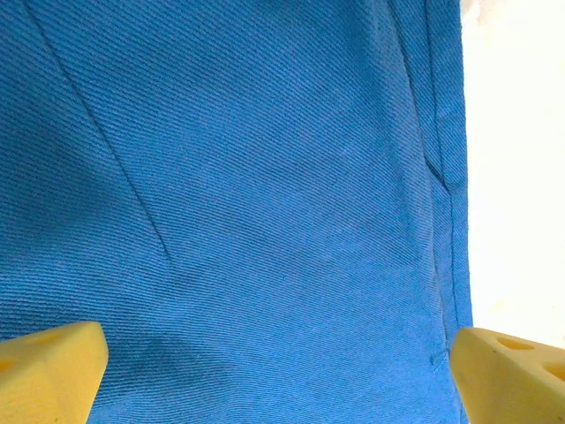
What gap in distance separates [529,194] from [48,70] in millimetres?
292

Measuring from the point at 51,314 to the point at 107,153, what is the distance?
0.060 metres

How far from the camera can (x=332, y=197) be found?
0.527ft

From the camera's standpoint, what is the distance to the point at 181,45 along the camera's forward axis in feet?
0.370

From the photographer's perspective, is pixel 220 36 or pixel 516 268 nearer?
pixel 220 36

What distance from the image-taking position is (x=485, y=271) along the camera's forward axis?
26.8 cm

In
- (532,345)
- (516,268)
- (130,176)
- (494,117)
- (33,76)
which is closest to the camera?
(532,345)

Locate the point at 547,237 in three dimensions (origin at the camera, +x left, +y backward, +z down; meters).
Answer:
(-0.227, -0.288, 0.019)

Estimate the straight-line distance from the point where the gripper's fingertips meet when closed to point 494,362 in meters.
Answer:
0.051

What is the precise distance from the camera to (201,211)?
0.452 ft

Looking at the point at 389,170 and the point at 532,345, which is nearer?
the point at 532,345

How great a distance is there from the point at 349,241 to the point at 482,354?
9.6cm

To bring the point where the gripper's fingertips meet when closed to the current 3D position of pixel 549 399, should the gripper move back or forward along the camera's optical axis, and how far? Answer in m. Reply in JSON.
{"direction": "back", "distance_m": 0.031}

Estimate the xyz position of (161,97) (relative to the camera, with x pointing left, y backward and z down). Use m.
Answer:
(0.039, -0.117, -0.040)

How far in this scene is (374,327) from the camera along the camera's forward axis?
20.6cm

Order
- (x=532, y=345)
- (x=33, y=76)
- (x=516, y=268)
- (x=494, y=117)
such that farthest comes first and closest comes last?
(x=516, y=268) > (x=494, y=117) > (x=33, y=76) > (x=532, y=345)

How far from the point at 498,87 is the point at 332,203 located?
0.120 meters

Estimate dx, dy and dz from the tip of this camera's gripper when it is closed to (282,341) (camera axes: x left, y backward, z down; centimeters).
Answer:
(-0.2, -8.4, 3.1)

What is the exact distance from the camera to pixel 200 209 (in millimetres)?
138

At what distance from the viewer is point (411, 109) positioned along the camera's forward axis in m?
0.161

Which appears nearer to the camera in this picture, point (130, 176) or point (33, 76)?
point (33, 76)

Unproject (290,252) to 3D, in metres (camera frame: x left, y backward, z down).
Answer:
(-0.007, -0.162, 0.017)

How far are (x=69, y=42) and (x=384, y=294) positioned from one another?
186 mm

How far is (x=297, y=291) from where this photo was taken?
17.2 centimetres

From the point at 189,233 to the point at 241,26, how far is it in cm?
7.8

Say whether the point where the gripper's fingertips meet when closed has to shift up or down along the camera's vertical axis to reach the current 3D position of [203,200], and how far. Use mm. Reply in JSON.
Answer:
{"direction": "up", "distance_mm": 40}

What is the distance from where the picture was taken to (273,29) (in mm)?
122
